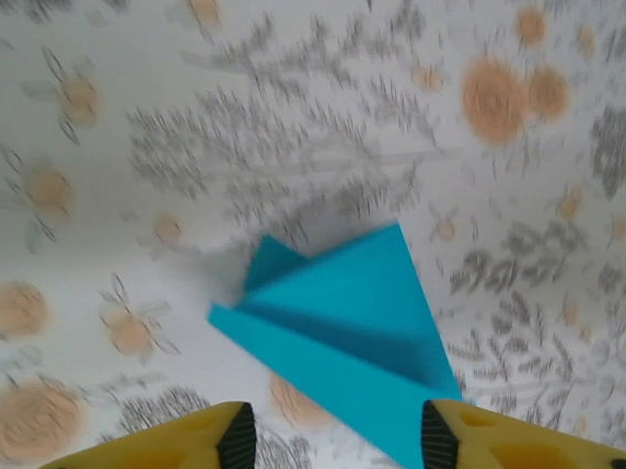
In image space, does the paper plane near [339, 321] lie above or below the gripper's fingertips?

Above.

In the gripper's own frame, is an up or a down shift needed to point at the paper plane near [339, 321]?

Down.

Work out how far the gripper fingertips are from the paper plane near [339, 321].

8.6 cm.

